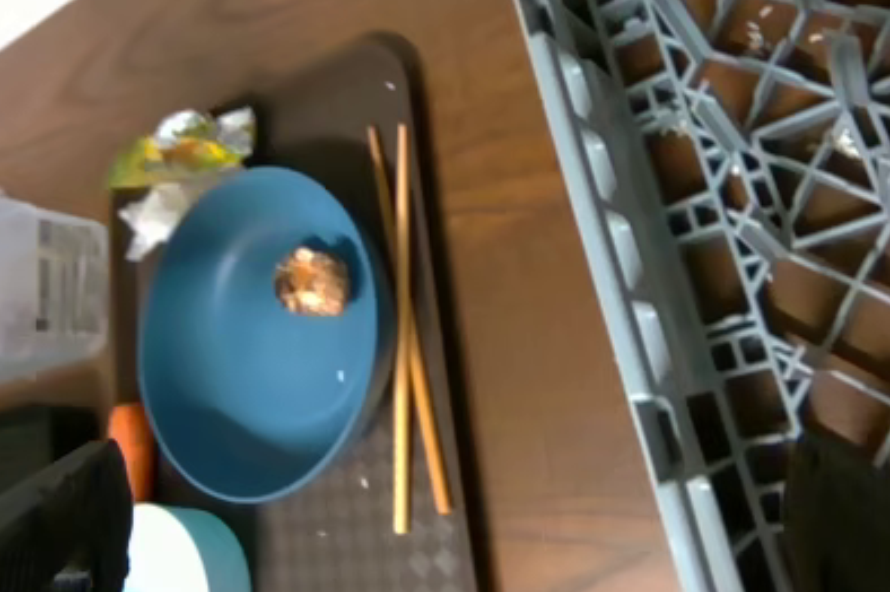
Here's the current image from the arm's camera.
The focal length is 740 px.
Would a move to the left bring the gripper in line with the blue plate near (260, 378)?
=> yes
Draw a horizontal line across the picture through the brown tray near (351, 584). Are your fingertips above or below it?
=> The fingertips appear above the brown tray near (351, 584) in the picture.
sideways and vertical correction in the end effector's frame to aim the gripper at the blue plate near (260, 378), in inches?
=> Go 5.5 in left and 8.8 in down.
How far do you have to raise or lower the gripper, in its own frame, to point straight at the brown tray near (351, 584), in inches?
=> Go 11.8 in down.
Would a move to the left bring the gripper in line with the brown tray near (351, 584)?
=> yes
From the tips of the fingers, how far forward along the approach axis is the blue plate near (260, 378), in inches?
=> Roughly 13.2 in.
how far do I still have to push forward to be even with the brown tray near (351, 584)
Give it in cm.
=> Around 23.6 cm to go.
